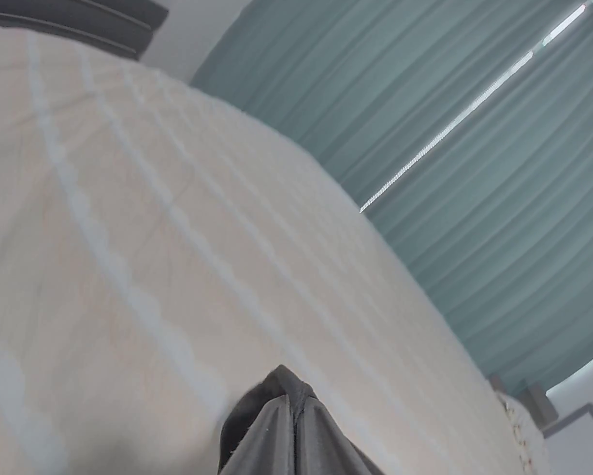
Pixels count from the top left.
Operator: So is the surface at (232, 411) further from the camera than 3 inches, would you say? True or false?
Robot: true
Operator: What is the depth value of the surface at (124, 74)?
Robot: 30.1 centimeters
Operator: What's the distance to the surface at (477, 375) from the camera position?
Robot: 77.9 centimeters
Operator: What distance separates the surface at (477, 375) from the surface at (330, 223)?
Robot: 90.7 centimeters
